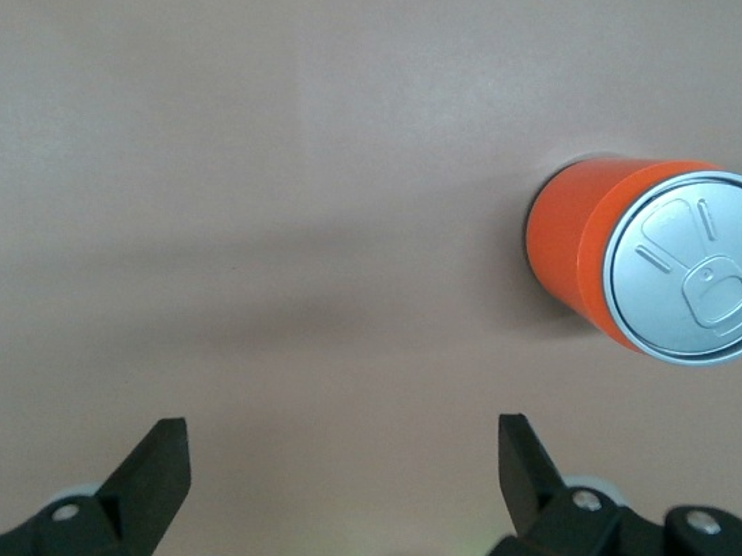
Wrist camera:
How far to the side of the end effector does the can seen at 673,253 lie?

Right by 25.7 centimeters

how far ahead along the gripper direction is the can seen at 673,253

~27.1 centimeters

